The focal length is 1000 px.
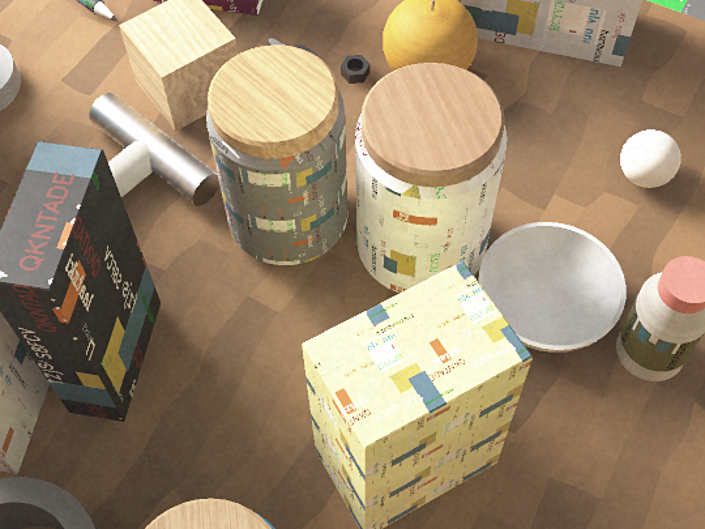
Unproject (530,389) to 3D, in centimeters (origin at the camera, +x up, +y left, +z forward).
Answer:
(-7.8, -11.1, 63.1)

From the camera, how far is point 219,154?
0.588 meters

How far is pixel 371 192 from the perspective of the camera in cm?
58.2

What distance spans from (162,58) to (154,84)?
0.026 meters

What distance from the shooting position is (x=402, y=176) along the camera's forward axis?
55.2 centimetres

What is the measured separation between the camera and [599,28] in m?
0.733

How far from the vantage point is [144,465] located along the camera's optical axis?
1.997 feet

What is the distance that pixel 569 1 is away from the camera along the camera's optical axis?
2.359 feet

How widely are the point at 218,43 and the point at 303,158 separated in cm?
16.7

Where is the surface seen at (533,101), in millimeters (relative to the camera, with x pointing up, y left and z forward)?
(122, -135, 746)

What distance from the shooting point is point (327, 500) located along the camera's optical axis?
23.50 inches

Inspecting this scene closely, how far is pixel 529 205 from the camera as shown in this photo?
69.9cm

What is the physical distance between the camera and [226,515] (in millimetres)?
496

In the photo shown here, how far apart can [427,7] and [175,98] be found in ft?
0.627

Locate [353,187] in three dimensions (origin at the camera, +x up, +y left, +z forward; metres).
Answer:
(0.055, 0.000, 0.709)
